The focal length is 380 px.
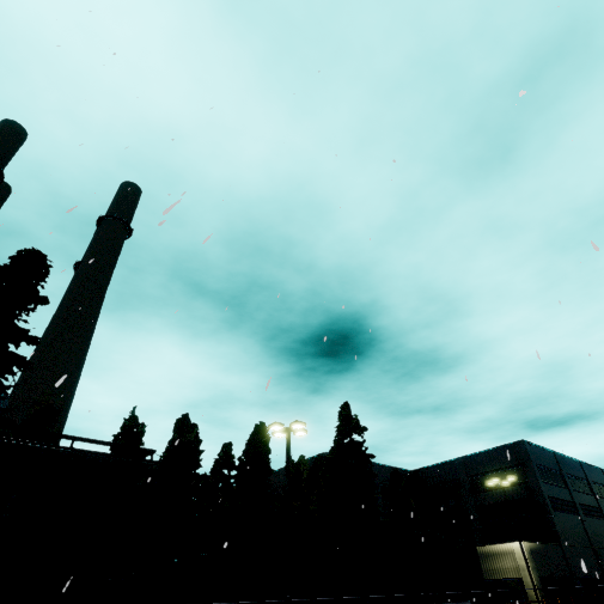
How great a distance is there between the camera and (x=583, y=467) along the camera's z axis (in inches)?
2023

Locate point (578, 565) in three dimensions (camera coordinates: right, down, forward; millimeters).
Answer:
(27434, 26015, 38238)

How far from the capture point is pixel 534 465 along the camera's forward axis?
42.3 m

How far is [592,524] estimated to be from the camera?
148 feet

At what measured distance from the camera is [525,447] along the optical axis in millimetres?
43201

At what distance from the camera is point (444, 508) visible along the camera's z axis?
1904 inches

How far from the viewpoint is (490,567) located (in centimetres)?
3507

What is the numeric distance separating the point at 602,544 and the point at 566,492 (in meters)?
6.59

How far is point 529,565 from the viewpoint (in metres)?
32.7

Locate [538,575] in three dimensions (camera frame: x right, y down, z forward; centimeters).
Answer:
(2031, 2337, 3312)

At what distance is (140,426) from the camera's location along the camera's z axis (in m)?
41.5

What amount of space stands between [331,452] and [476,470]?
26.0 metres

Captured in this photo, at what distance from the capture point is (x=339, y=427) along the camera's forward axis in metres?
30.8

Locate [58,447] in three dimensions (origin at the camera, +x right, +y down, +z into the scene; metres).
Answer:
(-5.51, 3.30, 8.96)
